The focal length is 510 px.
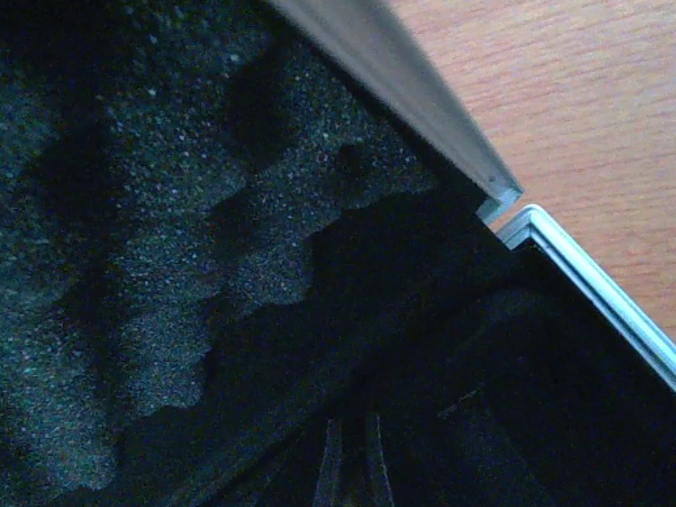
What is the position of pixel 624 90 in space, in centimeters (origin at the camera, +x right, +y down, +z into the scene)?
(6.4, -3.6, 11.3)

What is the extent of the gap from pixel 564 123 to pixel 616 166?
0.052 feet

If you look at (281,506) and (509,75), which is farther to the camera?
(509,75)

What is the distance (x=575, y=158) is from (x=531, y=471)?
69 mm

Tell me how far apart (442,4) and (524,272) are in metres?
0.081

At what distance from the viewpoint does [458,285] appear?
103mm

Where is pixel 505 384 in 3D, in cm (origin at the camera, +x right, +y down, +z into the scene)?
(3.5, 2.8, 10.7)

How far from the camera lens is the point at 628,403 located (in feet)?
0.317

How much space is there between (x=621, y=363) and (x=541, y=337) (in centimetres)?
1.5

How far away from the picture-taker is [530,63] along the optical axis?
125 mm

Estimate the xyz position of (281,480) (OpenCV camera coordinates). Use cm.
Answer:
(-0.7, 3.0, 6.7)

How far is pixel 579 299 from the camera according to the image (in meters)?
0.103

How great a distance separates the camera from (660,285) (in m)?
0.103

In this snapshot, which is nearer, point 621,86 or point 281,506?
point 281,506

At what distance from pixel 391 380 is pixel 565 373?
3.5 cm

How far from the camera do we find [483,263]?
10.3 centimetres

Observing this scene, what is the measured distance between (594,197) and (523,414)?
1.96 inches

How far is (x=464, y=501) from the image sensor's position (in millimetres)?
100

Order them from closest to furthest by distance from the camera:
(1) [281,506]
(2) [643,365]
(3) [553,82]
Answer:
(1) [281,506] < (2) [643,365] < (3) [553,82]

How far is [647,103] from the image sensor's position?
110 mm

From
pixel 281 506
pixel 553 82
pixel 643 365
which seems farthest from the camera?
pixel 553 82

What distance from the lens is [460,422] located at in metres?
0.106

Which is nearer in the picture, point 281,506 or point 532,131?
point 281,506
